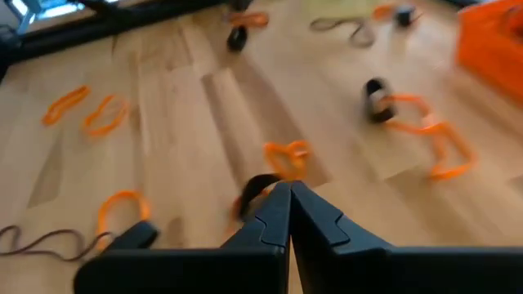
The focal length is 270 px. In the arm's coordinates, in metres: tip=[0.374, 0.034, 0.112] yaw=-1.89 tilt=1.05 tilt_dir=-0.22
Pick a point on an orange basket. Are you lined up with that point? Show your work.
Orange basket: at (489, 55)
Spot straight below the gripper: (305, 270)
Gap right in the picture ≈ 0.219 m
Gap up in the picture ≈ 0.206 m
Picture right, in the arm's axes = (cos(yaw), sin(yaw)) = (cos(-1.89), sin(-1.89)) = (-0.314, -0.949)
Picture up, in the arm's axes = (-sin(yaw), cos(yaw)) = (0.949, -0.314)
Move = gap right × picture right + gap up × picture up = 0.219 × (-0.314, -0.949) + 0.206 × (0.949, -0.314) = (0.127, -0.273) m
New position = tip + move = (0.374, 0.034) + (0.127, -0.273) = (0.501, -0.239) m
Distance to move = √(0.127² + (-0.273)²) = 0.301 m
Lined up (within 0.02 m)? 0.301 ≥ 0.02, so no
